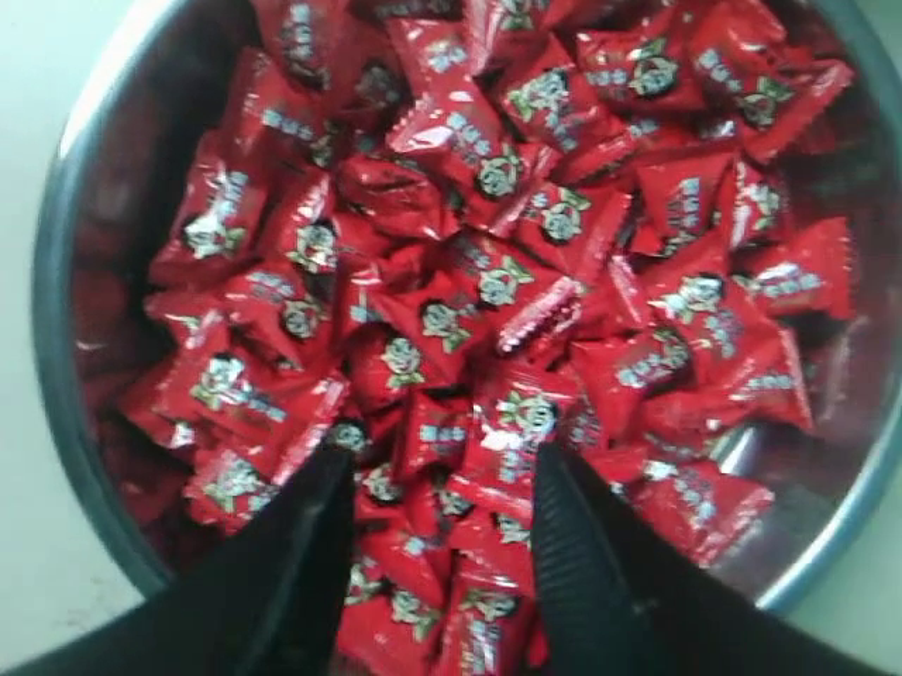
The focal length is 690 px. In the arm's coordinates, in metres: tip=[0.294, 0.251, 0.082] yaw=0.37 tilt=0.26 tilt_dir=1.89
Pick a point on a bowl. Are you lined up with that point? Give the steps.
Bowl: pixel (57, 282)
Where the gripper would land: (438, 392)
Offset right in the picture ≈ -0.094 m
Offset up in the picture ≈ 0.031 m
Picture right, in the arm's axes = (cos(yaw), sin(yaw)) = (cos(0.37), sin(0.37)) = (0.932, 0.362)
Picture up, in the arm's axes = (-sin(yaw), cos(yaw)) = (-0.362, 0.932)
Move = offset right * picture right + offset up * picture up = -0.094 * (0.932, 0.362) + 0.031 * (-0.362, 0.932) = (-0.099, -0.005) m
Goal = tip + move = (0.294, 0.251) + (-0.099, -0.005) = (0.195, 0.246) m
Distance to move = sqrt((-0.099)^2 + (-0.005)^2) = 0.099 m
Lined up (within 0.02 m)? 0.099 >= 0.02, so no
